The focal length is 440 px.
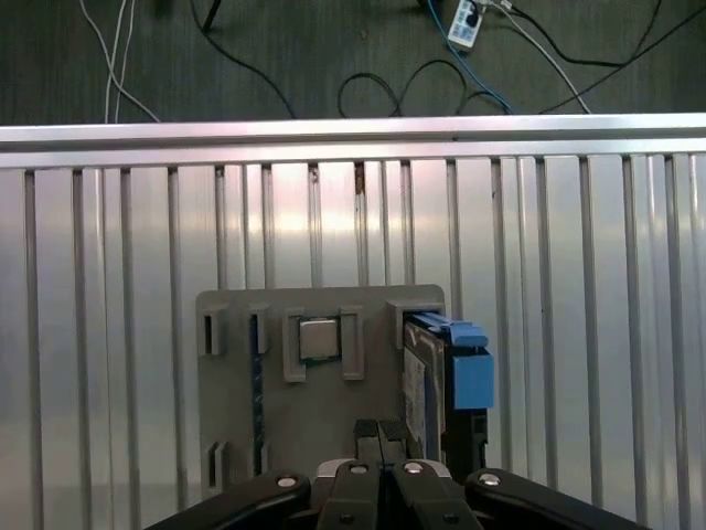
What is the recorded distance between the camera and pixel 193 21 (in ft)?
4.00

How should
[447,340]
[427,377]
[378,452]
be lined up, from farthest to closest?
1. [427,377]
2. [447,340]
3. [378,452]

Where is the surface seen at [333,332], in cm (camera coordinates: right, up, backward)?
(-1.4, -5.1, -36.0)

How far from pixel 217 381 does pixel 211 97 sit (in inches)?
41.97

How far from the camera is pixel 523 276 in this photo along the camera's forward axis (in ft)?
1.26

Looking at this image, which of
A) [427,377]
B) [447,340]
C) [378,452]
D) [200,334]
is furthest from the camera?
[200,334]

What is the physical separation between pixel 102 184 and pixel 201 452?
238 mm

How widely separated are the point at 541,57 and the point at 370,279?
3.966ft

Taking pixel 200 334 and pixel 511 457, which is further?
pixel 511 457

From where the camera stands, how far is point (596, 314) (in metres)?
0.38

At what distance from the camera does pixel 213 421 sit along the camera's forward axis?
0.36 m

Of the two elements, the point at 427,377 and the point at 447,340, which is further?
the point at 427,377

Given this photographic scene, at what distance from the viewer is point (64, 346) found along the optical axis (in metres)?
0.37

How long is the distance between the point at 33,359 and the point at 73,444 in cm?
7.9

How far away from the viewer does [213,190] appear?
374 mm

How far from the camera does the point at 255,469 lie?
0.34 meters

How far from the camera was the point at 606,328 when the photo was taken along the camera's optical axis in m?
0.38

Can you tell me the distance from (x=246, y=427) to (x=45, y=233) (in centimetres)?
23.6

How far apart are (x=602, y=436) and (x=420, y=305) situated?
20.9 centimetres

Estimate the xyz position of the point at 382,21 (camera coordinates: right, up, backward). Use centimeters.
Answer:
(9.1, 70.7, -123.7)

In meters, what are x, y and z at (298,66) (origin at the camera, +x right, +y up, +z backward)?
(-0.146, 0.571, -1.226)

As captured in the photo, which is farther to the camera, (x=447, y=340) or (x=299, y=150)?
(x=299, y=150)

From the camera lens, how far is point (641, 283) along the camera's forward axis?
0.39 metres
